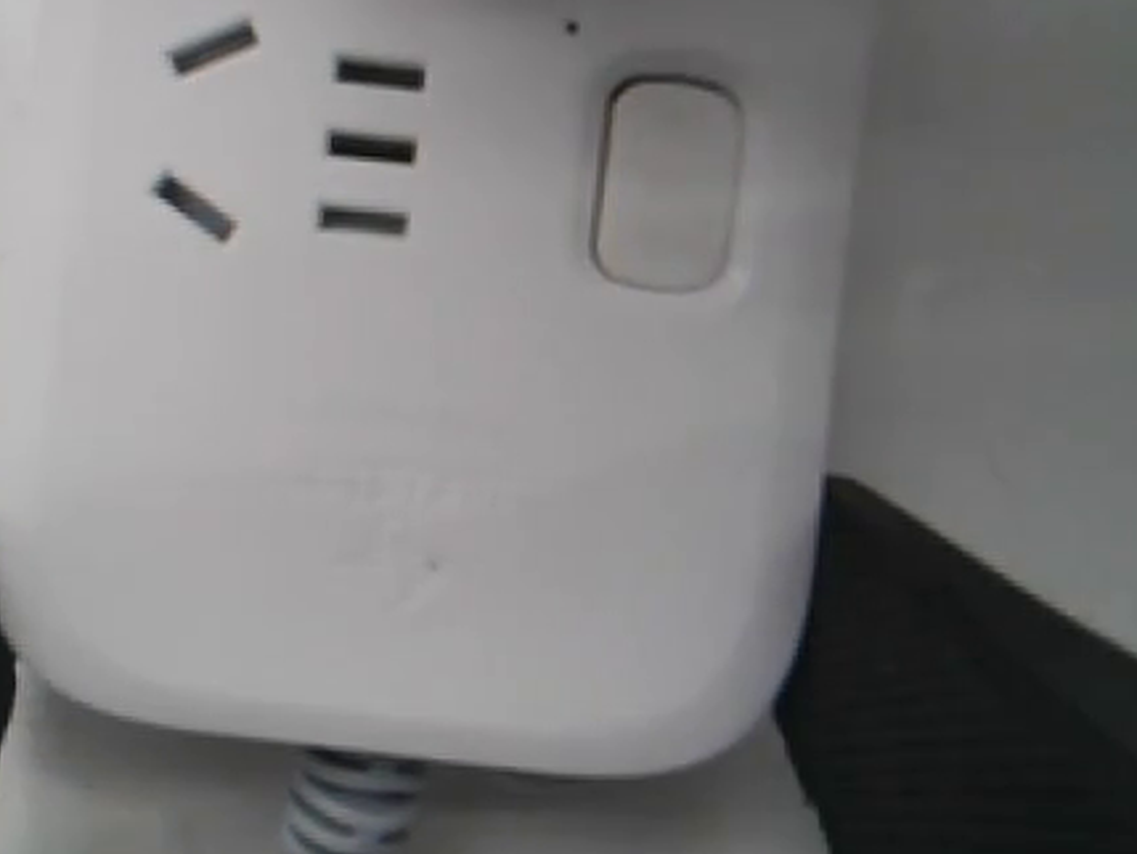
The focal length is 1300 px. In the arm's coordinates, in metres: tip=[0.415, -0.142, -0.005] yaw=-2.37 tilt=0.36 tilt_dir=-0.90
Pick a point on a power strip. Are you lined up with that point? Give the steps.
Power strip: at (462, 27)
Spot straight below the gripper: (402, 628)
Error right in the image ≈ 0.004 m
Error up in the image ≈ 0.052 m
Image right, in the arm's axes = (cos(yaw), sin(yaw)) = (cos(-2.37), sin(-2.37)) = (-0.717, -0.697)
Image up, in the arm's axes = (-sin(yaw), cos(yaw)) = (0.697, -0.717)
Move = error right × image right + error up × image up = 0.004 × (-0.717, -0.697) + 0.052 × (0.697, -0.717) = (0.033, -0.040) m
Goal = tip + move = (0.415, -0.142) + (0.033, -0.040) = (0.448, -0.182) m
Length of the move = √(0.033² + (-0.040)²) = 0.052 m
Lined up (within 0.02 m)? 0.052 ≥ 0.02, so no
